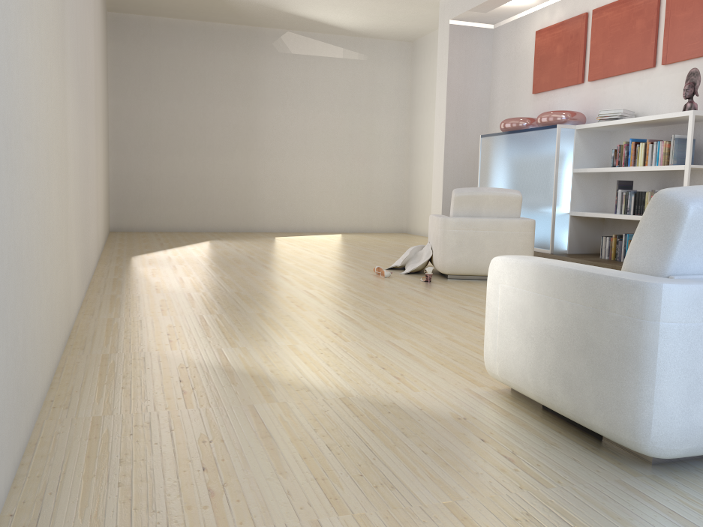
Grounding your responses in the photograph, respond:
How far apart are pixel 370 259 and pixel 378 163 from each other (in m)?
5.04

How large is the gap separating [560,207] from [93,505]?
643 cm

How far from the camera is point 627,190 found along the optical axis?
666 cm

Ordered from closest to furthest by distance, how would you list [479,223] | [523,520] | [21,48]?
1. [523,520]
2. [21,48]
3. [479,223]

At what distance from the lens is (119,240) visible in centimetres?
951

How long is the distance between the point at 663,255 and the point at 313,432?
123cm

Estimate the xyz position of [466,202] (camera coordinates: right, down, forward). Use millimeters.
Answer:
(1054, -565, 6122)

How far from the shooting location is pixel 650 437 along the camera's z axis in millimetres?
1917

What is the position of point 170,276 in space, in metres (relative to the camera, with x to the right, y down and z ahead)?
(-1.61, 0.11, 5.90)

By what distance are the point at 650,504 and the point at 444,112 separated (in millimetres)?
8356

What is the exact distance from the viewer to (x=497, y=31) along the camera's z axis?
9.57 metres

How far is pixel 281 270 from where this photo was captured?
648cm

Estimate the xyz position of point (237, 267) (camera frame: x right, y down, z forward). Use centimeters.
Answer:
(-115, 4, 669)

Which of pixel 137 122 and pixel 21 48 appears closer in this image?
pixel 21 48

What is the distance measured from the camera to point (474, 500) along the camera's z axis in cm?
176

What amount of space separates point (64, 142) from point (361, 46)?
9.62 m

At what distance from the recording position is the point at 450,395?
8.73ft

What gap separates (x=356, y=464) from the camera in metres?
1.97

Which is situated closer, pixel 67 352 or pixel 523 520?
pixel 523 520

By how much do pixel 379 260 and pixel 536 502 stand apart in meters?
5.98

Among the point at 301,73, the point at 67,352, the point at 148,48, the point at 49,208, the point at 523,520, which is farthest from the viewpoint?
the point at 301,73

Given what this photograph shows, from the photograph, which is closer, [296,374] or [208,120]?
[296,374]

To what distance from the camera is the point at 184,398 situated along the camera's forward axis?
2526 millimetres
